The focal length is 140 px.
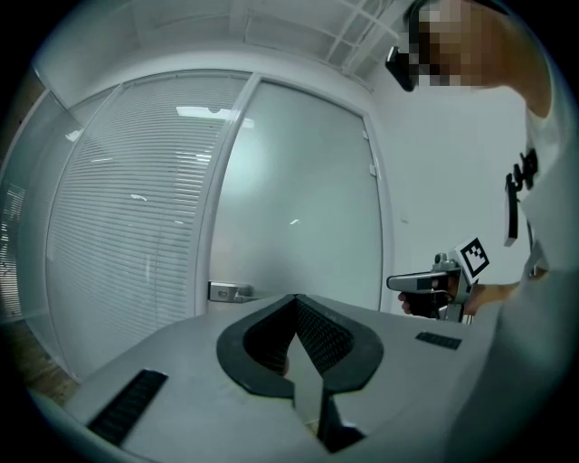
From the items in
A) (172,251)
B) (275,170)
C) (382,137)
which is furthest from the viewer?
(382,137)

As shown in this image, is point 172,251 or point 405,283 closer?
point 405,283

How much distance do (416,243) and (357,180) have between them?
1.788 ft

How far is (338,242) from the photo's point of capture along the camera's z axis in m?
0.627

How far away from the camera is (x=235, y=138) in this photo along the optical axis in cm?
53.4

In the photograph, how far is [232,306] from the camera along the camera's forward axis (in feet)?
1.524

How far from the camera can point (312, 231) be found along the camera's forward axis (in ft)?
1.956

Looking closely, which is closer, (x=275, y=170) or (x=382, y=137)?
(x=275, y=170)

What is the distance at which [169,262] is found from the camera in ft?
1.315

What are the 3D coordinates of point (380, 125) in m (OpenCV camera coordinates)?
(0.748, -0.868, 0.838)

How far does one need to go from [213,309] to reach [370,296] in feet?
2.522

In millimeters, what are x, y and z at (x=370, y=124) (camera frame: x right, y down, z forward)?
(619, -814, 802)

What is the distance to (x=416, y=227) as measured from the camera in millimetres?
677

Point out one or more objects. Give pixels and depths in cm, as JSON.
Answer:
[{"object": "handle", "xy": [231, 292], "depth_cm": 47.2}]

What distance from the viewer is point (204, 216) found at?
1.473 ft

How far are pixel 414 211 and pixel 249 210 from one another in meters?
0.982

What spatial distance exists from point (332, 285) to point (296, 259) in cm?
22.1

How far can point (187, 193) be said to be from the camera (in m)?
0.442
